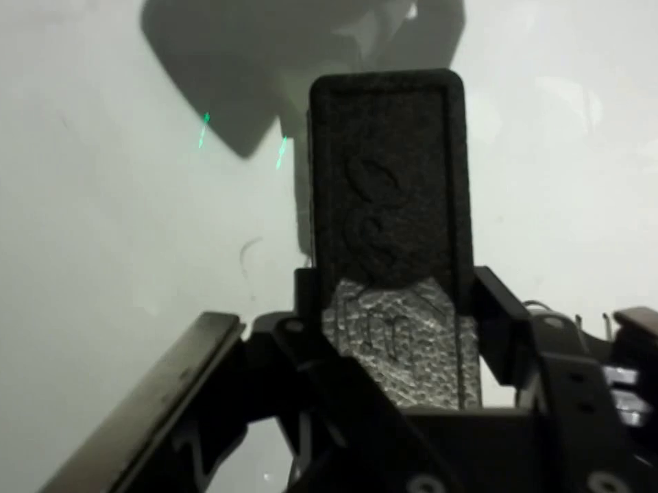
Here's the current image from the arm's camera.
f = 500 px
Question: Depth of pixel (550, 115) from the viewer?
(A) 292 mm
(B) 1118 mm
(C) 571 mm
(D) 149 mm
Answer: A

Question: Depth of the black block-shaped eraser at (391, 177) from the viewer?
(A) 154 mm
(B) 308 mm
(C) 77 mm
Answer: A

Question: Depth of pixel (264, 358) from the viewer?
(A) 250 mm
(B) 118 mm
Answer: B

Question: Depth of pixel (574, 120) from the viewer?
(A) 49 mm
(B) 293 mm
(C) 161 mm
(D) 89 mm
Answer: B

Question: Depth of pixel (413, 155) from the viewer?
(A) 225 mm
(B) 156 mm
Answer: B

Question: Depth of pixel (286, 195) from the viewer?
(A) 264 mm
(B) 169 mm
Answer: A

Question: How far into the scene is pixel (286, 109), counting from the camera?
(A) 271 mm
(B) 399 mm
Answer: A

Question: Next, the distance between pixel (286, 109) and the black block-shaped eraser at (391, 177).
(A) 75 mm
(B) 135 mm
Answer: B

